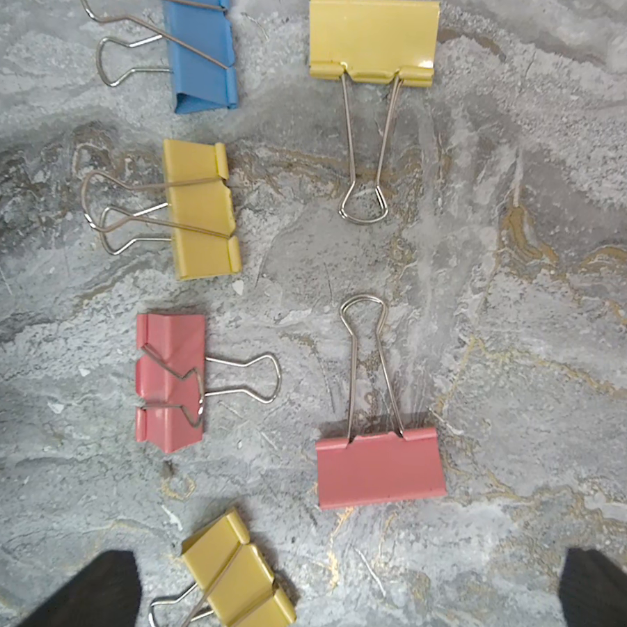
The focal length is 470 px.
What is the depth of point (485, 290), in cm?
20.1
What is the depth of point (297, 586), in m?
0.206
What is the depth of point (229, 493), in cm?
20.6
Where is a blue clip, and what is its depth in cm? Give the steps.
Pixel: (202, 83)
Edges: (171, 34), (230, 29)
Size in pixels = √((230 - 171)² + (34 - 29)²) = 59 px
True size ≈ 2.5 cm
Distance = focal length · true size / size in pixels = 470 · 2.5 / 59 = 19.9 cm
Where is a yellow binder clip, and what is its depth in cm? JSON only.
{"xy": [202, 222], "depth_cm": 18.9}
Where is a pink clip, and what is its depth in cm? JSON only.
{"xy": [378, 468], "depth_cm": 19.0}
